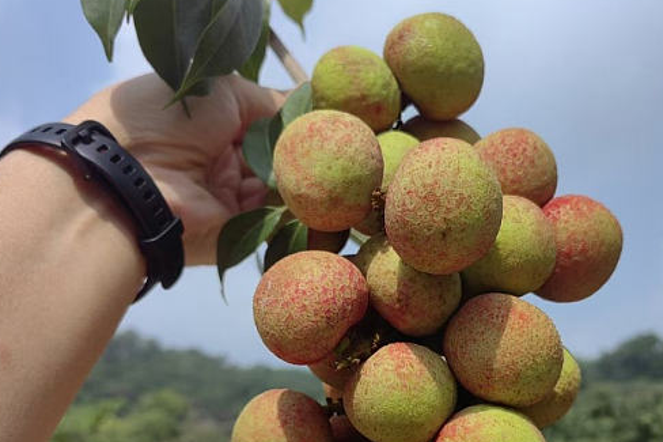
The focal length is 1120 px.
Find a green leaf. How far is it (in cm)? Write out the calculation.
Location: (245, 237)
Endpoints: (218, 275), (273, 207)
Span in pixels = √((273 − 218)² + (275 − 207)²) = 87 px
Actual span ≈ 2.8 cm
Distance from the camera = focal length × actual span / span in pixels = 1120 × 2.8 / 87 = 36.0 cm
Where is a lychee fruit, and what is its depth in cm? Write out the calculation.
Location: (442, 207)
Endpoints: (435, 272), (450, 139)
Span in pixels = √((450 − 435)² + (272 − 139)²) = 134 px
Actual span ≈ 3.5 cm
Distance from the camera = focal length × actual span / span in pixels = 1120 × 3.5 / 134 = 29.3 cm
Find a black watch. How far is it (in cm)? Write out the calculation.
Location: (122, 188)
Endpoints: (59, 123), (182, 268)
Span in pixels = √((182 − 59)² + (268 − 123)²) = 190 px
Actual span ≈ 6.3 cm
Distance from the camera = focal length × actual span / span in pixels = 1120 × 6.3 / 190 = 37.1 cm
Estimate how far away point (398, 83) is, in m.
0.361
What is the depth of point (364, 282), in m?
0.308
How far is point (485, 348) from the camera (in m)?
0.298
